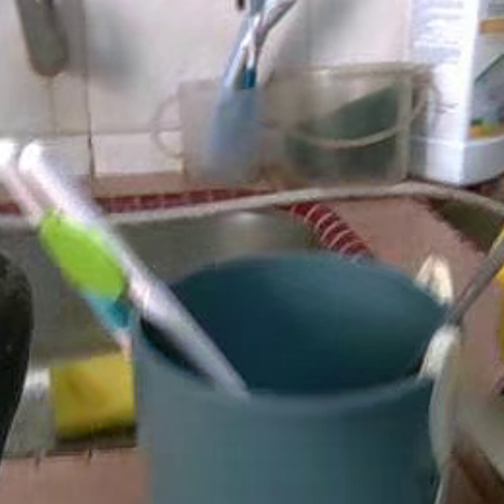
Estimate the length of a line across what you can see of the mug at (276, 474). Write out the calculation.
Actual size ≈ 7.0 cm
Edges: (152, 480), (443, 468)
Apparent size = √((443 - 152)² + (480 - 468)²) = 291 px
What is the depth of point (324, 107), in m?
0.57
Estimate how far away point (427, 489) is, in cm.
18.2
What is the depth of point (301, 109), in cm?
57.8
